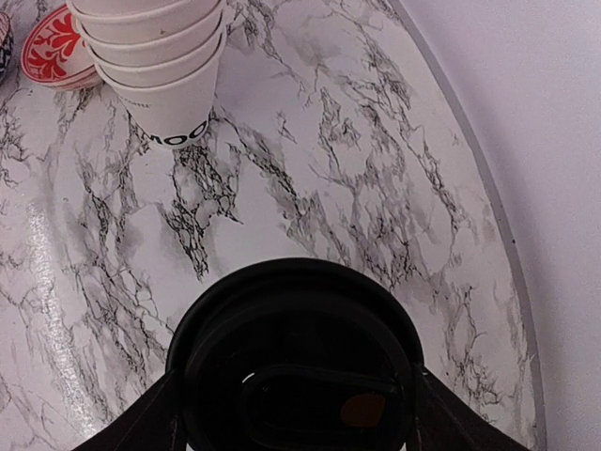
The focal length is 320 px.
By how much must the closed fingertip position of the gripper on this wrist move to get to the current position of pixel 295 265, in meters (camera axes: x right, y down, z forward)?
(0.000, -0.039, 0.007)

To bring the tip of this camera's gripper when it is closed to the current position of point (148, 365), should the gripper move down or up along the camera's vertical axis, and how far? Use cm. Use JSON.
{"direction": "down", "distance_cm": 6.2}

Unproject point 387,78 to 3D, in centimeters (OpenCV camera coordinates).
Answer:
(10.8, -16.5, 33.4)

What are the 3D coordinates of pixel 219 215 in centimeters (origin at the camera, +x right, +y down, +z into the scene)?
(-6.1, -0.6, 26.3)

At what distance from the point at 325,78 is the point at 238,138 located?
11.7cm

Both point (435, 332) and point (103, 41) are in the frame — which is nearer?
point (103, 41)

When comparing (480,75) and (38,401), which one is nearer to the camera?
(38,401)

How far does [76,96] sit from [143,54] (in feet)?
0.645

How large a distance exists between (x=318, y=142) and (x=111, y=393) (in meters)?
0.289

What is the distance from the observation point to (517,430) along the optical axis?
27.4cm

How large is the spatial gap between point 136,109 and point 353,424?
0.211 metres

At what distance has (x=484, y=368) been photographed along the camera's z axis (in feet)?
0.924

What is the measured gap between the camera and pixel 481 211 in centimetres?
32.1

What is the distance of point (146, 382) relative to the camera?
0.222m

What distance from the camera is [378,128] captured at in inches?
12.39

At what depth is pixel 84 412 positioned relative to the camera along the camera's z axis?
20.2 cm

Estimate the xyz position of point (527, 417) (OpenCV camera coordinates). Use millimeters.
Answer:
(294, 244, 281)

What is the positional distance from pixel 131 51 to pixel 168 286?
17.7 cm

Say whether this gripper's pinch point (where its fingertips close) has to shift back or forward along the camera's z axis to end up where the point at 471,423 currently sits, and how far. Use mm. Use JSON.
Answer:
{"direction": "back", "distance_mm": 36}

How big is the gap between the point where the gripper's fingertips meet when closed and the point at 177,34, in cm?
15.6

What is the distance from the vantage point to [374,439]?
86 mm

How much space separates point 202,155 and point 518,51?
0.348 metres

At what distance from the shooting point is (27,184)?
232 mm

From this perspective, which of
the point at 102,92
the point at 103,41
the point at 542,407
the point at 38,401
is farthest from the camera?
the point at 542,407

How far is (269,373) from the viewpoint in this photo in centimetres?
8.7

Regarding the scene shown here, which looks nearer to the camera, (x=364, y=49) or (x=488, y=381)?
(x=488, y=381)

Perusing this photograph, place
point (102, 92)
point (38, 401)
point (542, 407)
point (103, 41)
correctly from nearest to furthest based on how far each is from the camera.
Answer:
point (103, 41) < point (38, 401) < point (102, 92) < point (542, 407)
